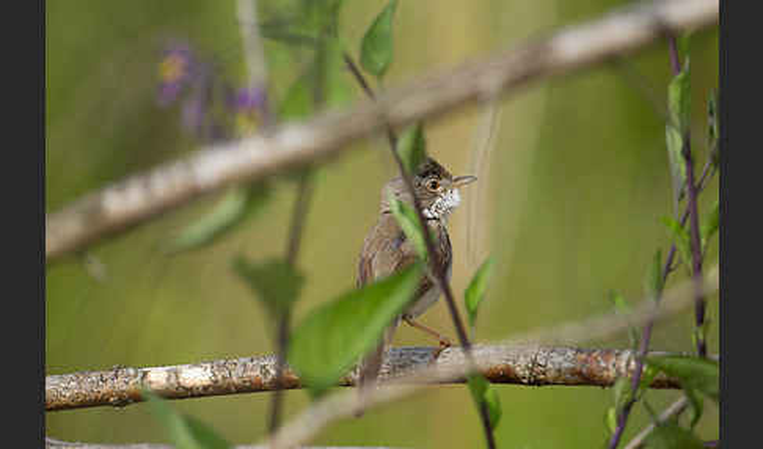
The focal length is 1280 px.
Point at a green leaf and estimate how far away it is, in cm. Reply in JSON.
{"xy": [679, 127], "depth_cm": 58.3}
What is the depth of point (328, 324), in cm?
47.7
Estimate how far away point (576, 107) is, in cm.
115.9
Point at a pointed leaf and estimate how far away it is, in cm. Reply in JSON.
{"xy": [349, 328], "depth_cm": 47.7}
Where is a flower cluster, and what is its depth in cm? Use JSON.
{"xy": [208, 96], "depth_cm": 66.5}
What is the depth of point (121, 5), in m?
0.96
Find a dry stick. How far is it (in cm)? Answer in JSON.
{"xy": [394, 369], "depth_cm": 78.3}
